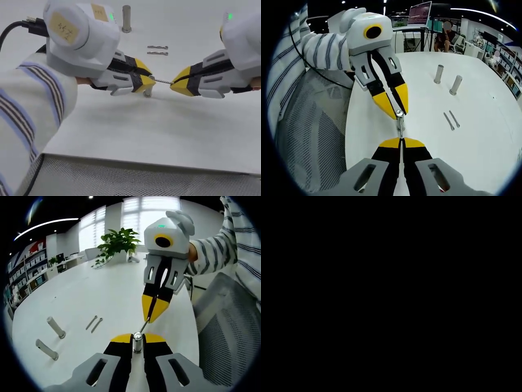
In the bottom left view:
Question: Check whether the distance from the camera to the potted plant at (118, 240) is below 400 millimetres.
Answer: No.

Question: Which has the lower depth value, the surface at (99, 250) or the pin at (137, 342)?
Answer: The pin at (137, 342) is closest.

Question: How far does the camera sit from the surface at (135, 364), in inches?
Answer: It's 4.8 inches away.

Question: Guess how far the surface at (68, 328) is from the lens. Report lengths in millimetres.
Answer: It's 171 millimetres away.

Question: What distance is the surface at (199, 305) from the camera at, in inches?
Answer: Maybe 9.5 inches.

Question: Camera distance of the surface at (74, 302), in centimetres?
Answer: Somewhere near 27.0 centimetres.

